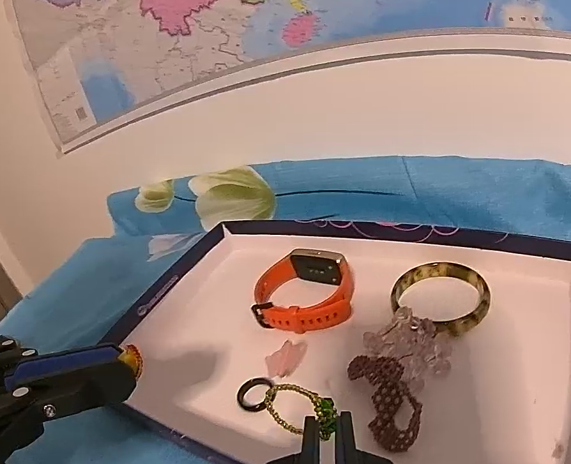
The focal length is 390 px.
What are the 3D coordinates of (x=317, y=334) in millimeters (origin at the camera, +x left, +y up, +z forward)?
(-19, -63, 235)

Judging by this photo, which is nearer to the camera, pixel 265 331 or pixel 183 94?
pixel 265 331

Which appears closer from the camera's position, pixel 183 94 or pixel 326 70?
pixel 326 70

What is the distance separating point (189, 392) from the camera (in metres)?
0.23

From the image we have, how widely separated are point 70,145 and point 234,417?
1.960 ft

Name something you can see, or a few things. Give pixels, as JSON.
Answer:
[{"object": "pink ring", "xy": [287, 362]}, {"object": "orange watch", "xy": [306, 299]}, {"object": "mottled bangle", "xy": [440, 292]}, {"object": "maroon beaded band", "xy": [389, 401]}, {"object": "dark ring", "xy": [253, 392]}, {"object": "green-beaded gold chain", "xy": [296, 407]}]

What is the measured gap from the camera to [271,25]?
1.107ft

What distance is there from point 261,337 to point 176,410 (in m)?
0.07

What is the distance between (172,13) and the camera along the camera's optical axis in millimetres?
377

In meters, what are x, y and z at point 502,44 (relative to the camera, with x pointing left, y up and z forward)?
(-0.157, 0.158, 0.247)

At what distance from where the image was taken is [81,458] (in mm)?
201

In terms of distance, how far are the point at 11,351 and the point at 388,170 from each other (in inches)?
12.28

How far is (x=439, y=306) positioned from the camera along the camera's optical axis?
22.3 cm

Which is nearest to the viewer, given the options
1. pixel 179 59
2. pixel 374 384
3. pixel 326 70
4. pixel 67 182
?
pixel 374 384

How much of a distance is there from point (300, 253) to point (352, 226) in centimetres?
4.4

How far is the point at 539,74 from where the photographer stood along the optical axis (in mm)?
242

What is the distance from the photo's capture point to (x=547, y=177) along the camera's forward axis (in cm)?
26.3

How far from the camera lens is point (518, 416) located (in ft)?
0.47
